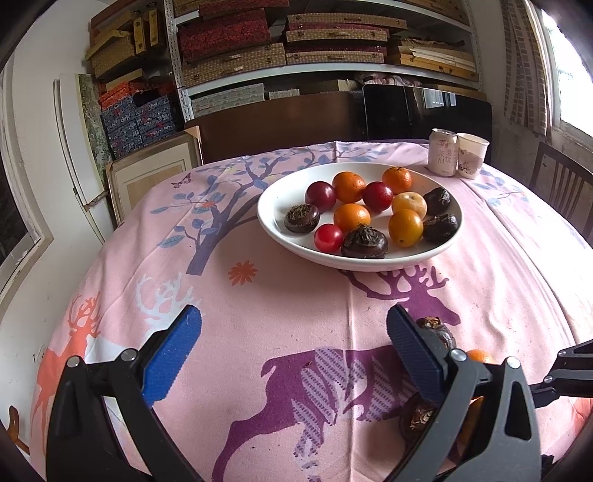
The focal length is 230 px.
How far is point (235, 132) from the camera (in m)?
1.042
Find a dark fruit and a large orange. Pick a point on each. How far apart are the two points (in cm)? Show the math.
Dark fruit: at (301, 218), depth ≈ 24.7 cm
Large orange: at (348, 184), depth ≈ 28.0 cm
Offset in the image plane ≈ 7.9 cm
Depth offset = 28.0 − 24.7 = 3.3 cm
Straight-line distance = √(offset in the image plane² + depth offset²) = √(7.9² + 3.3²) = 8.6 cm
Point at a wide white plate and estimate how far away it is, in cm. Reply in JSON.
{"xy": [287, 193], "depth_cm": 32.6}
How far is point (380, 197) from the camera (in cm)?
26.1
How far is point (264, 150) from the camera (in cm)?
109.8
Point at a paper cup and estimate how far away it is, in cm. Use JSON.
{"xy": [472, 146], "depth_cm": 30.6}
